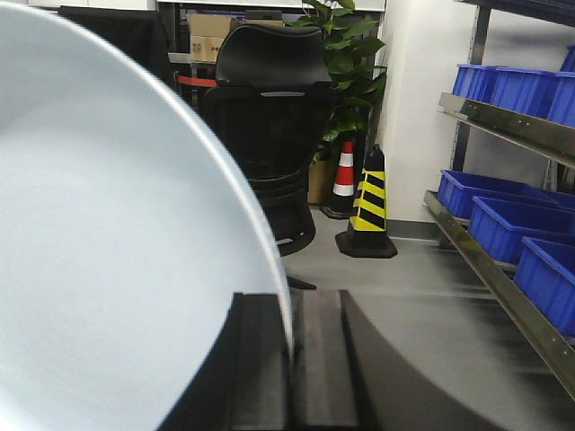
| foreground pick, the point at <422, 243> vs the plate @ <118, 252> | The plate @ <118, 252>. |
| range the point at <294, 78> to the plate @ <118, 252> | 1453 mm. |
| the point at <375, 405> depth estimate | 68 mm. |
| distance from camera to the point at <136, 338> | 142 mm. |
| Distance (the point at <335, 190>, the point at <422, 243>) | 701 mm. |
| farthest of the point at <22, 398> and the point at <335, 190> | The point at <335, 190>. |
| depth of the point at <124, 242> | 142 mm. |
